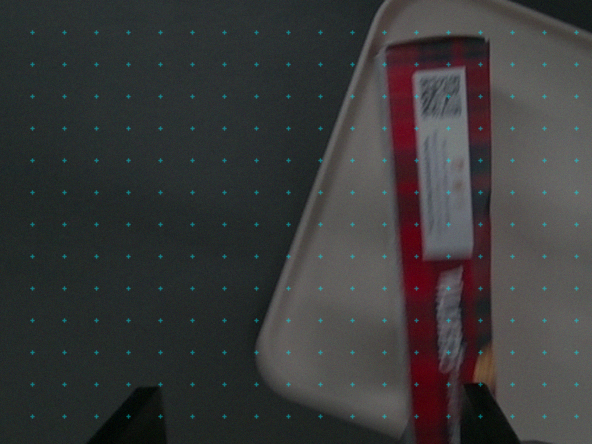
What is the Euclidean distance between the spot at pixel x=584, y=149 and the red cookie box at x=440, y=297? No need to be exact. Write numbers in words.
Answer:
Sixteen centimetres
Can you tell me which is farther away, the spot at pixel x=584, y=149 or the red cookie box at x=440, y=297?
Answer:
The spot at pixel x=584, y=149
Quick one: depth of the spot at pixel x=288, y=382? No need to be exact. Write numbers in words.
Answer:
Thirty-five centimetres
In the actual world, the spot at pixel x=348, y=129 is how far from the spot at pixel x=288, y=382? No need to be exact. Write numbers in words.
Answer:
Seventeen centimetres
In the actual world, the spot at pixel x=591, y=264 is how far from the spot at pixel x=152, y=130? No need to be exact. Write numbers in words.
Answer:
Twenty-eight centimetres
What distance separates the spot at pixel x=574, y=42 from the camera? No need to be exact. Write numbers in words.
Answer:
Twenty-seven centimetres
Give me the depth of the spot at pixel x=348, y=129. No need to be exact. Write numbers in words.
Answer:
Thirty centimetres
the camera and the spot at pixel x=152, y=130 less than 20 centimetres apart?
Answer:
No
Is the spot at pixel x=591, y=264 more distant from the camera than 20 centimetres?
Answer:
Yes
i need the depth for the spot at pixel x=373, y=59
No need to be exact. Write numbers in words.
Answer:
Twenty-nine centimetres
